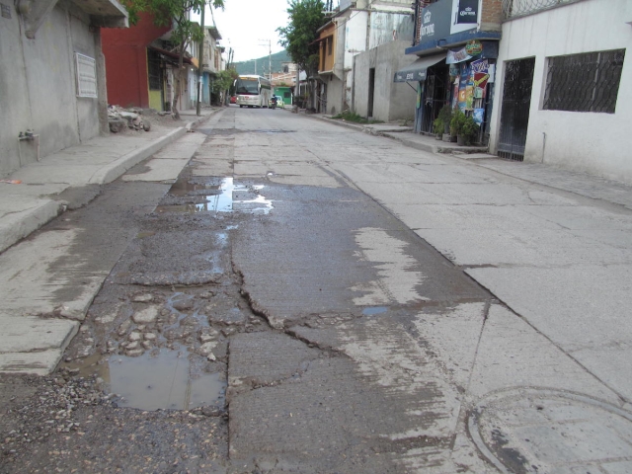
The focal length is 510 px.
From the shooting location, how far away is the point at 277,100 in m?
68.9

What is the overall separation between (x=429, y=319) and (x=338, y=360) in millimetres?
918

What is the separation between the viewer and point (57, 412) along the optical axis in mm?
2496

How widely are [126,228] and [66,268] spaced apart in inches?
52.6

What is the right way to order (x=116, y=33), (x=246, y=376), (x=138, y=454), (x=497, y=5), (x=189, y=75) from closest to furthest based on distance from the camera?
(x=138, y=454)
(x=246, y=376)
(x=497, y=5)
(x=116, y=33)
(x=189, y=75)

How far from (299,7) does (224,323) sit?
3938 cm

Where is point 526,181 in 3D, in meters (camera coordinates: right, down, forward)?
(4.14, -1.09, 9.99)

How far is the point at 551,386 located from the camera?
283 cm

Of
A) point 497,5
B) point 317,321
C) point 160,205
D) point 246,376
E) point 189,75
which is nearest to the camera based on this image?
point 246,376

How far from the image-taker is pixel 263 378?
112 inches

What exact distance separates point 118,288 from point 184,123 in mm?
17994

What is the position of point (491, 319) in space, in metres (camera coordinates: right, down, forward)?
(1.26, 0.59, 3.68)

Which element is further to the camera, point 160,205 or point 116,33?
point 116,33

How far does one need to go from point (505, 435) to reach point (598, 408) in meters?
0.63

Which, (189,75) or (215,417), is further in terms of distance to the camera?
(189,75)

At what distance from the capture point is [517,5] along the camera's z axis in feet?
42.0

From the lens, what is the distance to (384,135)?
20062mm

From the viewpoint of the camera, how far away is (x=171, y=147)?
13.7m

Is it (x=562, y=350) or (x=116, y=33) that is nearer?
(x=562, y=350)

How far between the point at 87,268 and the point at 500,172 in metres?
9.14

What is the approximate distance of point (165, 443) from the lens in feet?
7.55

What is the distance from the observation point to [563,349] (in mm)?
3260

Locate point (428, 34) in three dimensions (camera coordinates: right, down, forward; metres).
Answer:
(3.88, -7.03, 17.64)
